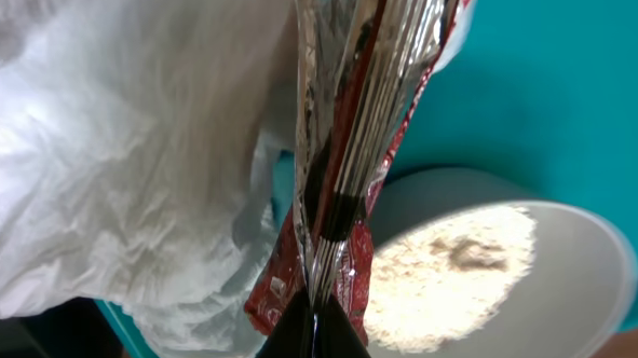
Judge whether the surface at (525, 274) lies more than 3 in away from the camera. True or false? true
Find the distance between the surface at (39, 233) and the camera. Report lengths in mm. 103 mm
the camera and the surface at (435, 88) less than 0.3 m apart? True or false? true
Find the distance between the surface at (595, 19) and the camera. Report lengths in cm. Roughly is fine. 13 cm
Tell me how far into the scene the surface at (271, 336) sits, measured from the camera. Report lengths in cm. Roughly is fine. 7 cm
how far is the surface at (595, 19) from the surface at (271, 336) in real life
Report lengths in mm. 153 mm
